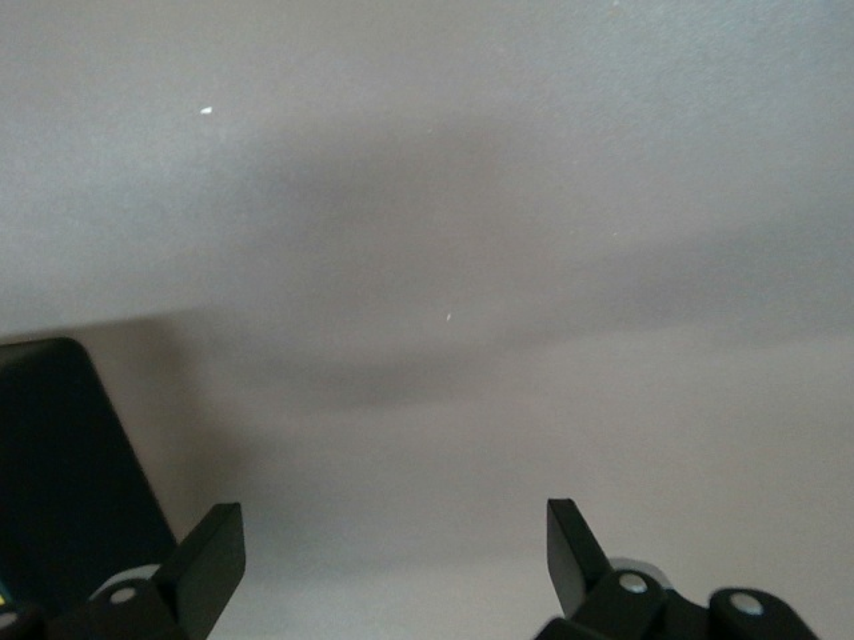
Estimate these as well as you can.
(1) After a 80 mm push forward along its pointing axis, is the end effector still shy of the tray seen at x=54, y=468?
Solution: Yep
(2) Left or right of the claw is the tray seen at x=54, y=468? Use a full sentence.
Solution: To line up with the tray seen at x=54, y=468, the gripper must shift left.
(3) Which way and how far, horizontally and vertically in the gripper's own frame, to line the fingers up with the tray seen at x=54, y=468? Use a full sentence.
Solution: In the gripper's own frame, pointing the fingers straight at the tray seen at x=54, y=468 calls for a shift of 183 mm left and 28 mm down.
